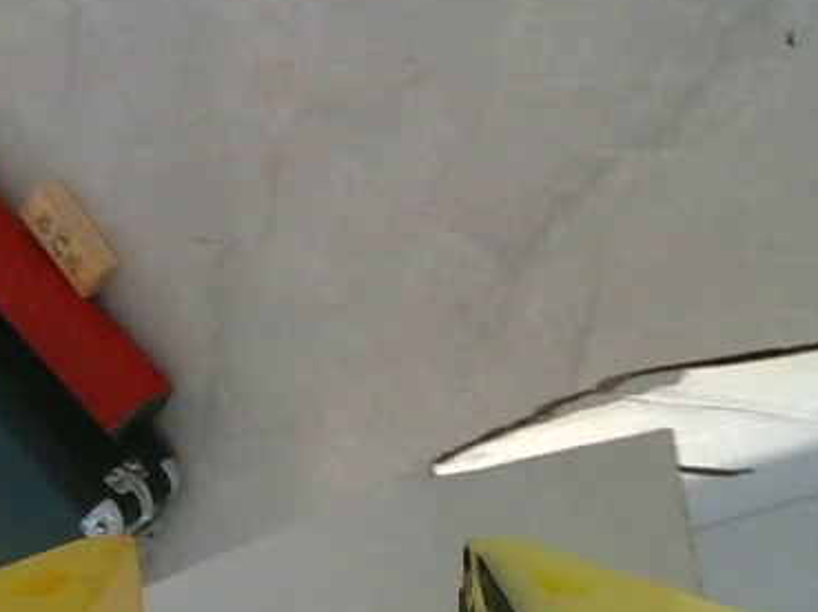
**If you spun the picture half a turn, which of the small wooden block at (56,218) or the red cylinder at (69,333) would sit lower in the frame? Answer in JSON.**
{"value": "the small wooden block"}

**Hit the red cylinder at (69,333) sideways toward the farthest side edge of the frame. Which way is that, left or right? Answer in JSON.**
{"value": "right"}

